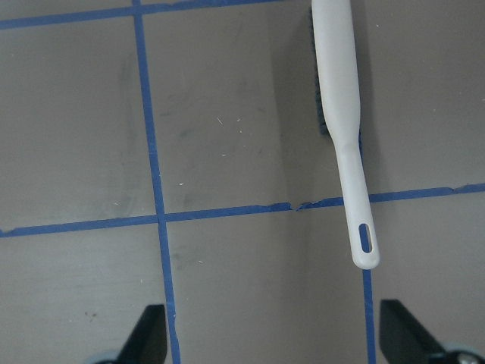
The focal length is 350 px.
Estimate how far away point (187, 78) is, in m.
0.402
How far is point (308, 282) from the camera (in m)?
0.423
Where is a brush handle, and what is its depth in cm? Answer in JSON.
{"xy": [352, 180], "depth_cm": 34.7}
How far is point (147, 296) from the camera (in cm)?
42.2
